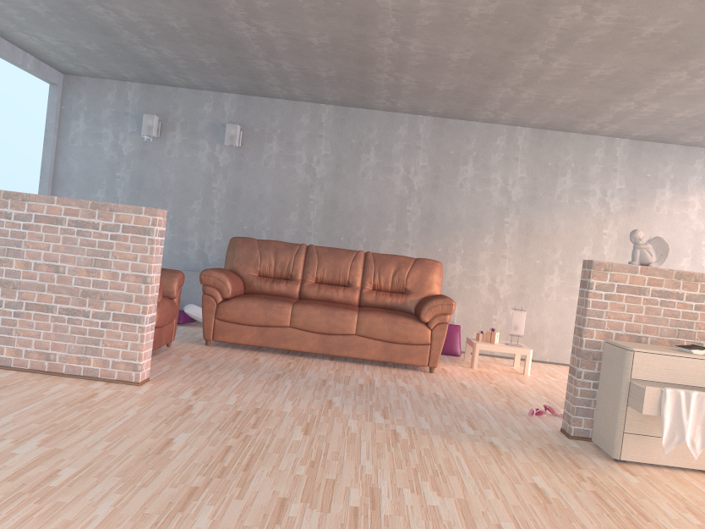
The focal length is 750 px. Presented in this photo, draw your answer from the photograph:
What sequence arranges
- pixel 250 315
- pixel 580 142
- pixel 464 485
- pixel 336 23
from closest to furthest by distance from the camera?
pixel 464 485 < pixel 336 23 < pixel 250 315 < pixel 580 142

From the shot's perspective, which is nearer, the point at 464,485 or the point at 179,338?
the point at 464,485

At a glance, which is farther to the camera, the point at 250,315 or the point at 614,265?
the point at 250,315

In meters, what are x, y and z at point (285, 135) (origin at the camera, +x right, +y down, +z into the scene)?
(-0.72, -1.38, 8.05)

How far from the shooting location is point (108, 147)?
26.6ft

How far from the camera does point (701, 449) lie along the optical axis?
12.2 feet

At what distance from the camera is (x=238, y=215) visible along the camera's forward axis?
26.5ft

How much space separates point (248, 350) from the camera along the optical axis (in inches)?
251

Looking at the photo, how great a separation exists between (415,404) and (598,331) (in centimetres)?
126

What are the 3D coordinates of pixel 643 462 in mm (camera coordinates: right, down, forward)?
(1531, 1040, 3930)

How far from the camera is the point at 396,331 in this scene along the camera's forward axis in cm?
629

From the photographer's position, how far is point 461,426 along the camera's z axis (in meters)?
4.38

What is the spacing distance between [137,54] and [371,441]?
179 inches

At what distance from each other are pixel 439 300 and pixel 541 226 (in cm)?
225

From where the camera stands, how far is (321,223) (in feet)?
26.4

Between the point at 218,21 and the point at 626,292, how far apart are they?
11.0ft

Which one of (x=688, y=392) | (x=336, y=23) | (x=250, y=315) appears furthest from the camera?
(x=250, y=315)

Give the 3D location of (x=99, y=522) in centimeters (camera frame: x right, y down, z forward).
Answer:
(-80, 81, 234)

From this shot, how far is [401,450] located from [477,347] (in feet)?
11.1

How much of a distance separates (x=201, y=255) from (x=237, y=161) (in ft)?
3.55

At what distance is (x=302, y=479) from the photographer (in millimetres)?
3021

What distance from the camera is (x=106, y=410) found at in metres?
3.75

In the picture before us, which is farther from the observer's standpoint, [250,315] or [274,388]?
[250,315]
